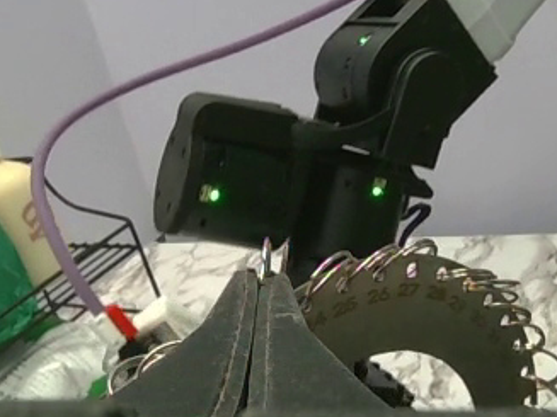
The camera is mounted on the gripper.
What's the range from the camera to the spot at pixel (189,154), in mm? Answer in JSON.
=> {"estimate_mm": 303}
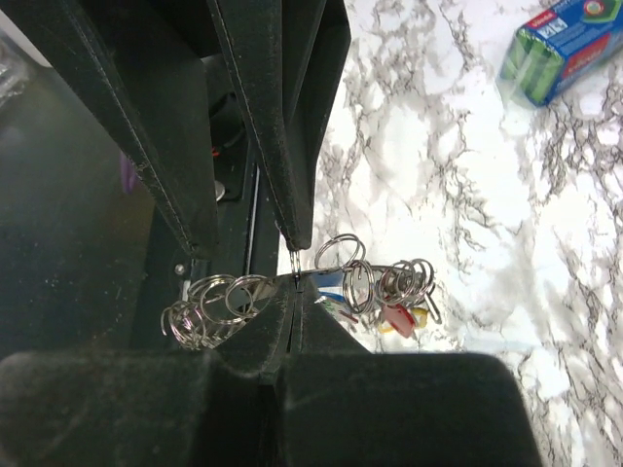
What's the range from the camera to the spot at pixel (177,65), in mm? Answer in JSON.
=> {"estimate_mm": 122}
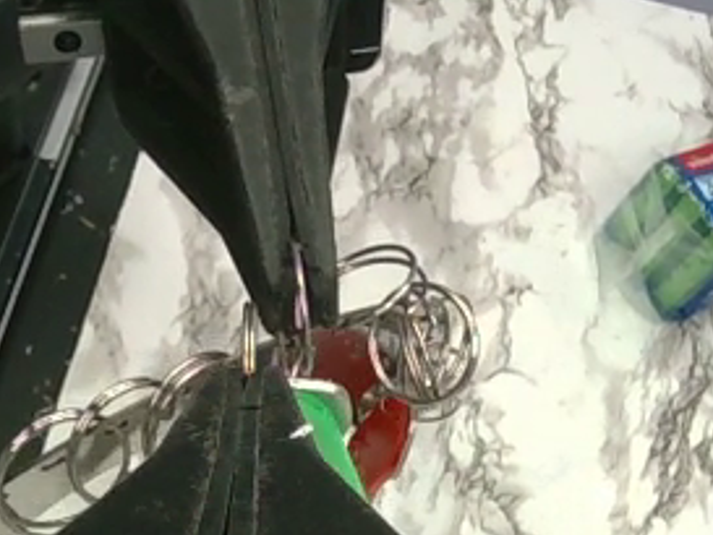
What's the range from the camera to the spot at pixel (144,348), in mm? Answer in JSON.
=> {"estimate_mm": 492}
